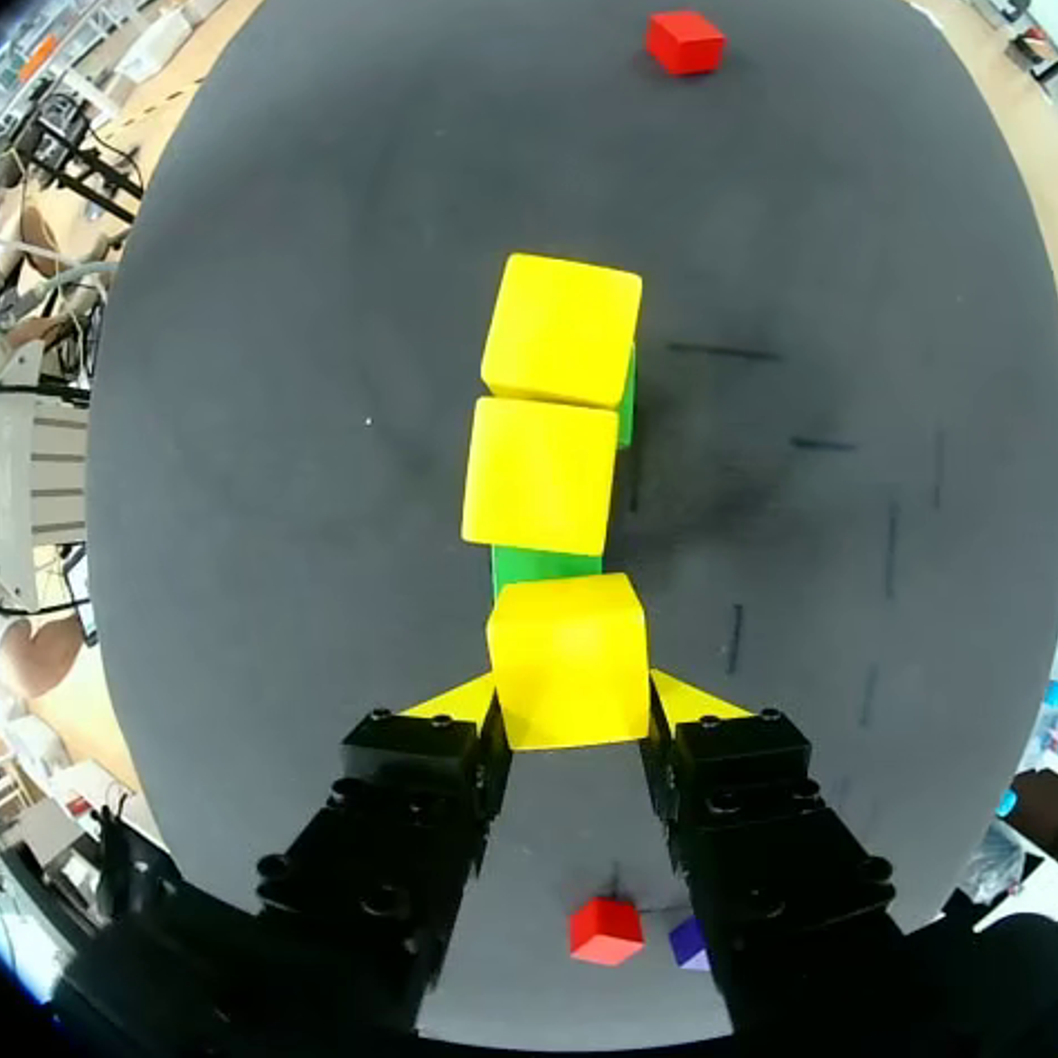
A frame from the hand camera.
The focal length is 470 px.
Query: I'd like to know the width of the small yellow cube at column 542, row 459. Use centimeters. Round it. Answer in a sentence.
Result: Measured across, the small yellow cube at column 542, row 459 comes to 3 centimeters.
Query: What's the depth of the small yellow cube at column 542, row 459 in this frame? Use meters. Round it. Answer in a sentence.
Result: From the viewpoint of this photo, the small yellow cube at column 542, row 459 is 0.10 meters away.
